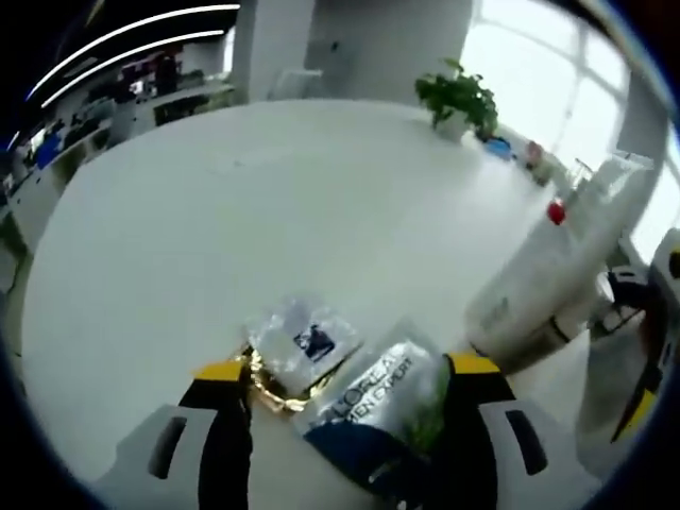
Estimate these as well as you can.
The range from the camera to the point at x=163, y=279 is 155 mm.
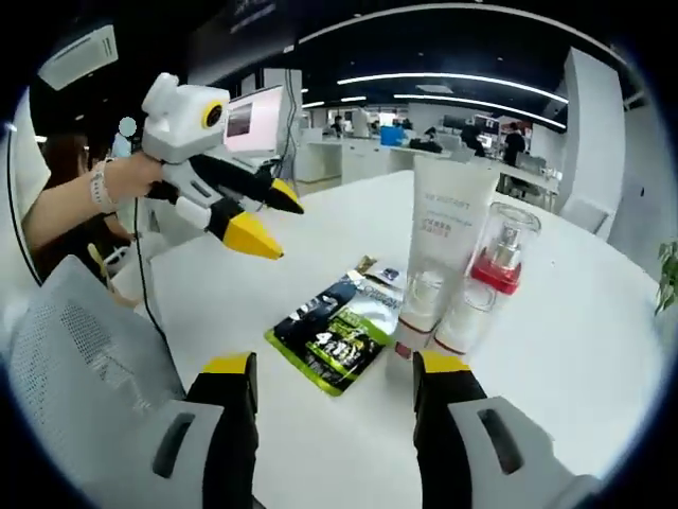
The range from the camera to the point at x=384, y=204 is 614 mm.
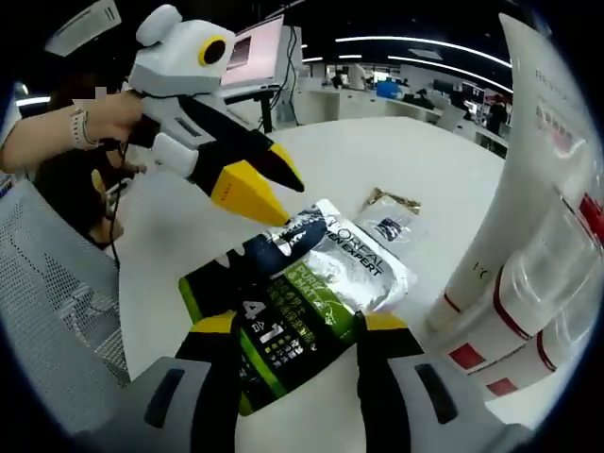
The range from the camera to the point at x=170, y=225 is 208 mm.
